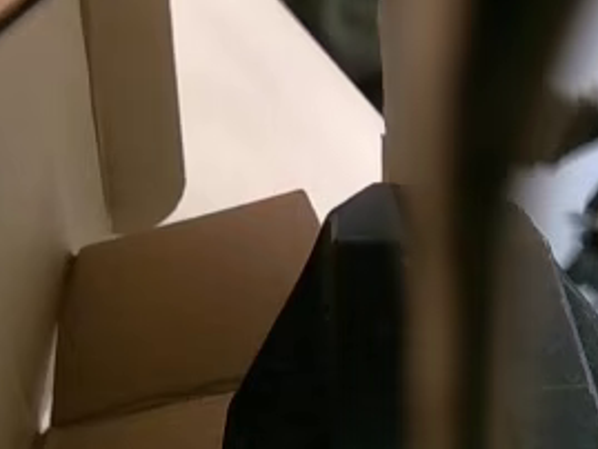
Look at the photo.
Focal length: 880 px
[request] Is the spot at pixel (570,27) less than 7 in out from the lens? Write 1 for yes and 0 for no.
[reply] 1
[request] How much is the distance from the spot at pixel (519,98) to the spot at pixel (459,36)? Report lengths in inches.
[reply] About 0.3 in apart.
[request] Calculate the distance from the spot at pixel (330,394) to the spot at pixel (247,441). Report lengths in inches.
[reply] approx 0.3 in
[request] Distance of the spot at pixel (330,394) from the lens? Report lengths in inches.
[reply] It's 2.7 in away.
